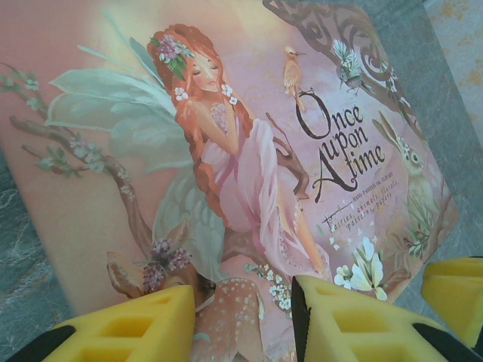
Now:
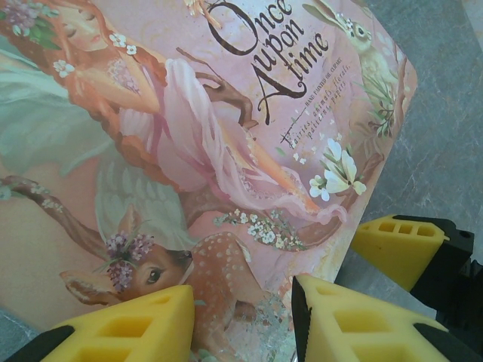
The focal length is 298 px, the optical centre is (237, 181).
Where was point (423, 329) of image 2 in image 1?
on the gripper
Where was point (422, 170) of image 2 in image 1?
hidden
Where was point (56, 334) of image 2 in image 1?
on the gripper
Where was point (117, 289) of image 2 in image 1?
moved
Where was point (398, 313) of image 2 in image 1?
on the gripper
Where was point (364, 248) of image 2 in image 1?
hidden
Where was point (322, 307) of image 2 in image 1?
on the gripper
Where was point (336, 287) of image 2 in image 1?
on the gripper
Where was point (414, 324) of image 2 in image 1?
on the gripper
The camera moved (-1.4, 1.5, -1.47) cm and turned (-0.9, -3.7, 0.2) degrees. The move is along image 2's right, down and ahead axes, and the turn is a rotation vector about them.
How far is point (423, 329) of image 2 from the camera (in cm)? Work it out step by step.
In image 1: it moves with the camera, so can't triangulate
Depth by eye ≈ 6.0 cm
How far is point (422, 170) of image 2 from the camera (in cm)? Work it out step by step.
In image 1: hidden, so can't triangulate
Depth by eye ≈ 34.3 cm
